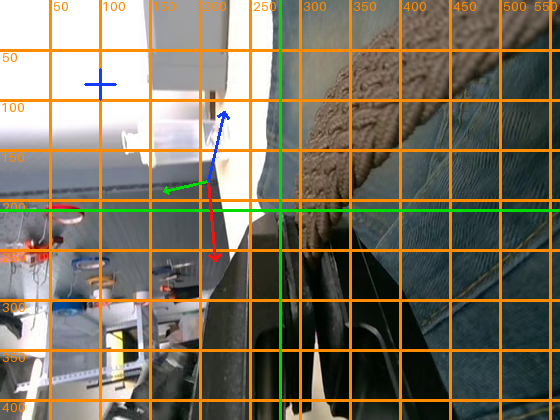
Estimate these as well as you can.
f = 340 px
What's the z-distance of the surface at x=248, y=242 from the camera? 0.070 m
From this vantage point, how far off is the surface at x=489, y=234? 0.123 m
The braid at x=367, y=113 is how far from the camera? 0.065 m
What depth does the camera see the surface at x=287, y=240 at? 0.073 m
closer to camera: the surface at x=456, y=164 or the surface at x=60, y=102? the surface at x=456, y=164
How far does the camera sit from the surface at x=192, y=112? 0.827 m
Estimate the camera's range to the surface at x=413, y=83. 0.060 m
